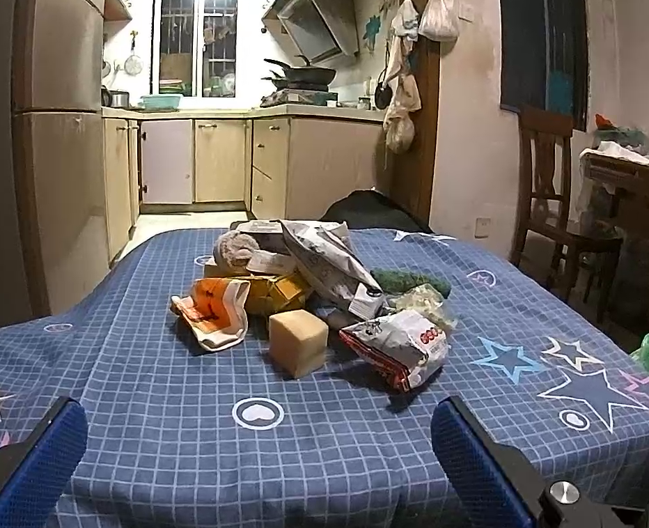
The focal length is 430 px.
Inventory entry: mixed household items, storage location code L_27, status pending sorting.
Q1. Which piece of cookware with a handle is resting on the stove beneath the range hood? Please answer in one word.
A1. Pan

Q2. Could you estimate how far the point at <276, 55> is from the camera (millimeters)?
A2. Roughly 3343 mm from the viewpoint.

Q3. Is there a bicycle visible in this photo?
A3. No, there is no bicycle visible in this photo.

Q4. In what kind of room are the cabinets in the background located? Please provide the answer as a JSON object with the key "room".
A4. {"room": "kitchen"}

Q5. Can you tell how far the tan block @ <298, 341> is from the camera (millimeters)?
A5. Roughly 340 mm.

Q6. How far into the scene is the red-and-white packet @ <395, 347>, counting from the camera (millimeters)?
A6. Its depth is about 327 mm.

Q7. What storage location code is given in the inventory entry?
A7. The storage location code given in the inventory entry is L_27.

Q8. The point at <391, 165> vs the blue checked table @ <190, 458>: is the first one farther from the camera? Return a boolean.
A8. True

